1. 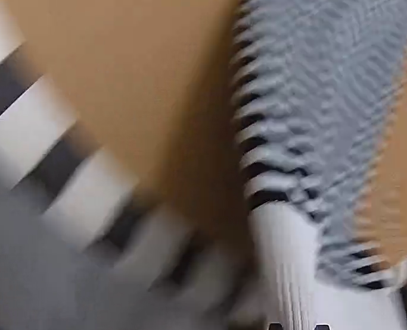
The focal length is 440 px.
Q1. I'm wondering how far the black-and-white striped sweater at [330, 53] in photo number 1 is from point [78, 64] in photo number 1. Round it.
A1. about 17 cm

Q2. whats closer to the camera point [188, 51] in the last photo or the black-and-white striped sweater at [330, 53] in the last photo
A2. point [188, 51] in the last photo

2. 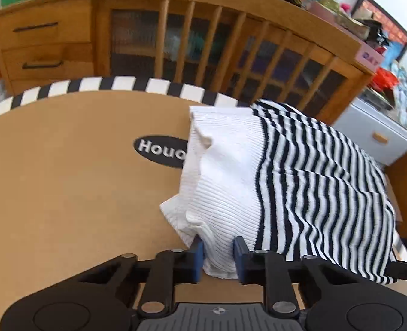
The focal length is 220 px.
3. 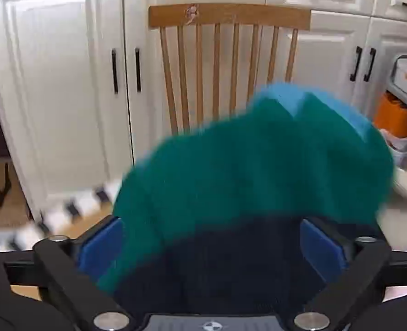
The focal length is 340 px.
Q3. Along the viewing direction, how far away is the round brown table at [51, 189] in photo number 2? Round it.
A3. about 16 cm

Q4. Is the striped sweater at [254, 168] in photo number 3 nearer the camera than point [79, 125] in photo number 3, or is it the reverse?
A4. the striped sweater at [254, 168] in photo number 3

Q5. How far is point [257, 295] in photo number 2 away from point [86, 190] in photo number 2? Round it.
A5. about 16 cm

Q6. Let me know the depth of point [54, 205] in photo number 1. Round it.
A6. about 18 cm

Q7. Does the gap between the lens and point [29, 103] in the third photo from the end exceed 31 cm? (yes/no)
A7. no

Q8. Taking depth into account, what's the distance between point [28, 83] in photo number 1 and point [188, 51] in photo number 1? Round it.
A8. about 8 cm

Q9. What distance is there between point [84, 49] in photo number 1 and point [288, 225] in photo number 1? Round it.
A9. about 11 cm

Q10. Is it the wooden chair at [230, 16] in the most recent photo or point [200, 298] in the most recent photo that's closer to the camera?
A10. point [200, 298] in the most recent photo

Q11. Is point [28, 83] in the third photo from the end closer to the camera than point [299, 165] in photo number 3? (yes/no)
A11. yes

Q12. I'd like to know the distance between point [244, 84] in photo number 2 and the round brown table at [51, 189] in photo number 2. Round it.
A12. about 52 cm

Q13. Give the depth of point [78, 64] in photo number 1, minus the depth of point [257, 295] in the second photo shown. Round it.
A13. 3 cm

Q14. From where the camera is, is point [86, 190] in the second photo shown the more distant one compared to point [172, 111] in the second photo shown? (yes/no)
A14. no

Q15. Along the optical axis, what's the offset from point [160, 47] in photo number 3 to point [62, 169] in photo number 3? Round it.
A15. about 18 cm

